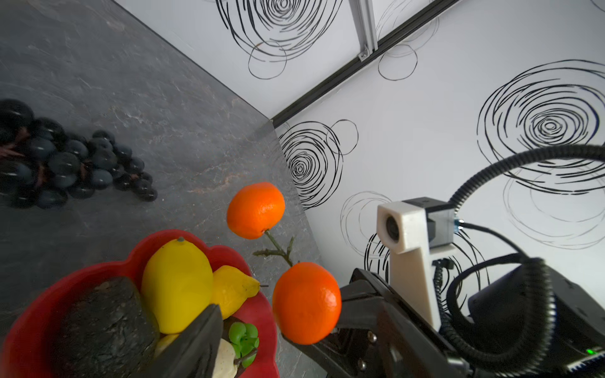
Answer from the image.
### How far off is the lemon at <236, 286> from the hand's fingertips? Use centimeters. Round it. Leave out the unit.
18

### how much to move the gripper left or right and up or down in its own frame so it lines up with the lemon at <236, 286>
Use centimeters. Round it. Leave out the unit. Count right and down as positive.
[-8, 12]

